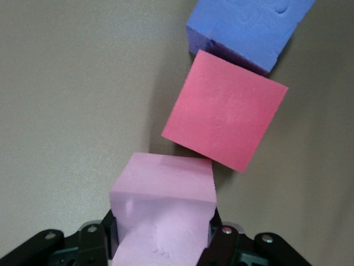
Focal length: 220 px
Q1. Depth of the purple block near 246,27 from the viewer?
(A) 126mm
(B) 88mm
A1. A

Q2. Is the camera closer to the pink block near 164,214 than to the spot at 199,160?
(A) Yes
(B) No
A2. A

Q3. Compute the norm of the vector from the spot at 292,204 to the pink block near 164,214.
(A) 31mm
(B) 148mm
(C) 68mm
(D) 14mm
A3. B

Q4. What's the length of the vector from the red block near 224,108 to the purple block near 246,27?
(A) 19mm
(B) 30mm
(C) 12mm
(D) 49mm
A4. D

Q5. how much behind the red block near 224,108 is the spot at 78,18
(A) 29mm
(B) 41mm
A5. B

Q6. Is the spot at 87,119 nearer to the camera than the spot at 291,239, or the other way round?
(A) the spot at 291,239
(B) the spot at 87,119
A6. B

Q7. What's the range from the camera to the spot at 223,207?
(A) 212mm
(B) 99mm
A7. A

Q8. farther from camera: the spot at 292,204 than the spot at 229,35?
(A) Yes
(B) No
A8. A

